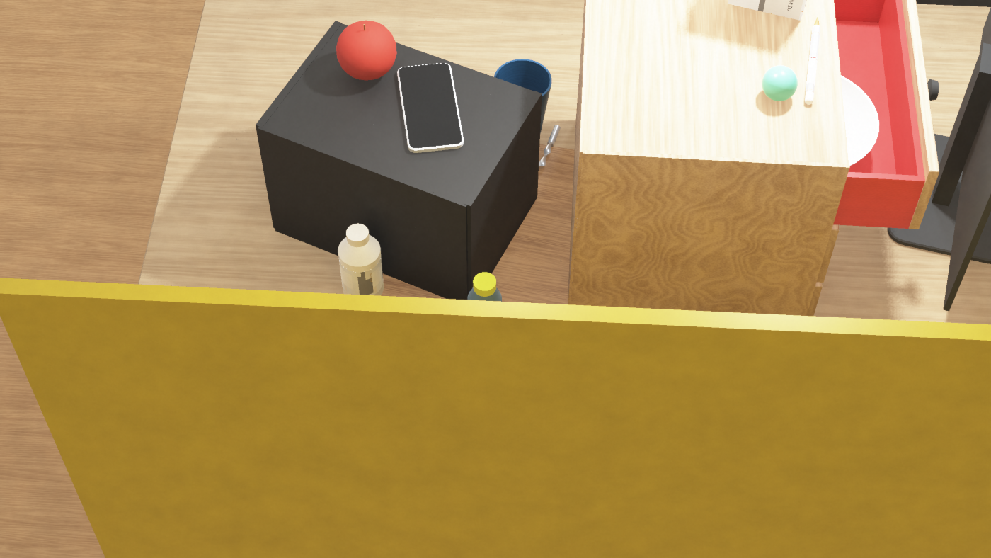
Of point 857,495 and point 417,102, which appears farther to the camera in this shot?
point 417,102

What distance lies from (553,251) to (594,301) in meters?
0.16

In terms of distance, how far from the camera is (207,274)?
217.7cm

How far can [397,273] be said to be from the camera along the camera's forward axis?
2162 mm

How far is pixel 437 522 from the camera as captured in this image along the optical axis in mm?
1970

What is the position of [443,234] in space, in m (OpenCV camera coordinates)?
(-0.068, -0.059, 2.038)

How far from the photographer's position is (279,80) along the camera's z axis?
239.9 cm

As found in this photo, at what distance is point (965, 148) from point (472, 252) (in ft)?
2.30

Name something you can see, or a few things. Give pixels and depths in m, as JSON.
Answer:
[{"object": "bottle", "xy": [360, 263], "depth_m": 2.077}, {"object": "phone", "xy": [430, 107], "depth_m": 2.059}]

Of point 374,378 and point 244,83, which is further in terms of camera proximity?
point 244,83

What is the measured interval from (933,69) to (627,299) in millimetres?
715

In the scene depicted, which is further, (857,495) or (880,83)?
(880,83)

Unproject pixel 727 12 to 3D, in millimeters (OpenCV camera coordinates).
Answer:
(294, -338, 1975)

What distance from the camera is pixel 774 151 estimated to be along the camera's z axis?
183.7 cm

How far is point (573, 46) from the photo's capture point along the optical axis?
8.025 feet

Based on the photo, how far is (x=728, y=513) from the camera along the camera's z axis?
1908 mm

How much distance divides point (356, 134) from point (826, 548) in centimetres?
80.6

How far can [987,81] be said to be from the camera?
2040mm
